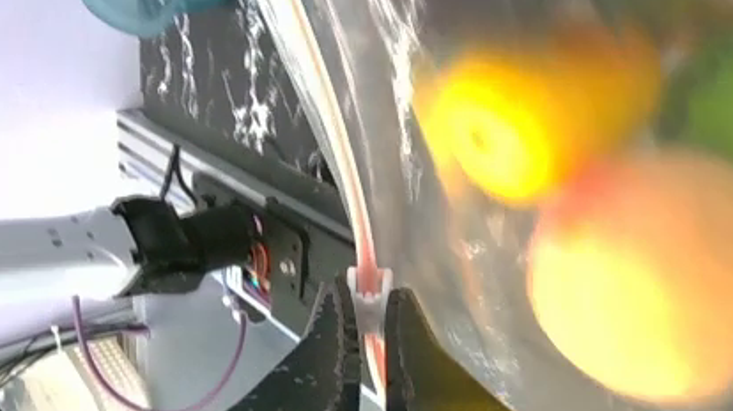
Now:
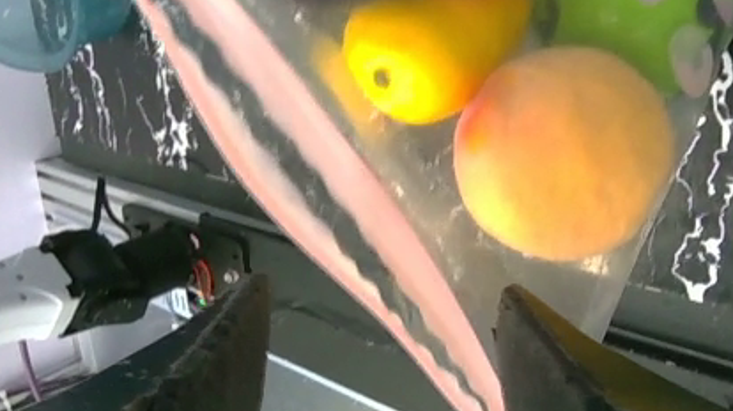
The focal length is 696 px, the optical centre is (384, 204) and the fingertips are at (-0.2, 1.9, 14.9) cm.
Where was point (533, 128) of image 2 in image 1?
[632, 239]
